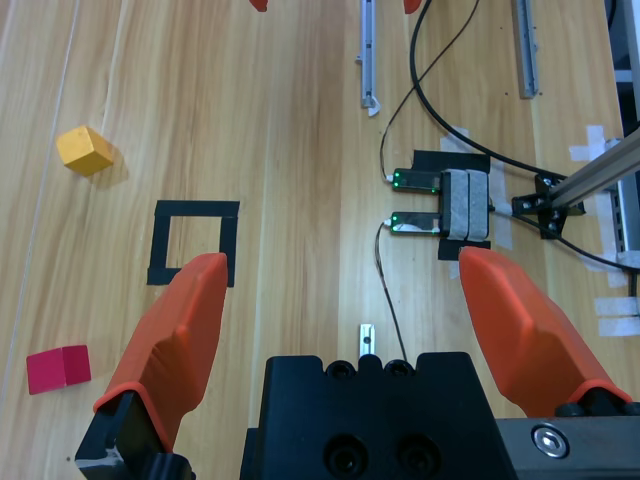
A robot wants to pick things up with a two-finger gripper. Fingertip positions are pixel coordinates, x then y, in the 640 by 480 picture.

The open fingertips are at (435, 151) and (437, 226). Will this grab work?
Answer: No

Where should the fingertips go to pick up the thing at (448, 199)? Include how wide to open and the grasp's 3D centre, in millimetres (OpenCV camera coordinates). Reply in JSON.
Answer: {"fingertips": [[433, 243], [437, 166]], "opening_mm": 90, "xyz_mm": [131, -44, 442]}

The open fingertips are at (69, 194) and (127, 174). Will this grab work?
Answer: No

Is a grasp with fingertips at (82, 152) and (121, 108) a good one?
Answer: No

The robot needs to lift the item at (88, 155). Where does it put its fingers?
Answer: [[70, 177], [111, 133]]

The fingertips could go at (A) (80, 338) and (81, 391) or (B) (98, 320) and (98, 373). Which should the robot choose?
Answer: A

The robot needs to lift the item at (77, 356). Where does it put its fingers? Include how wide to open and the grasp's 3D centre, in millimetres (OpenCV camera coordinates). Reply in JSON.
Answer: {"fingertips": [[66, 341], [75, 393]], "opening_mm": 58, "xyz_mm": [-272, 136, 427]}

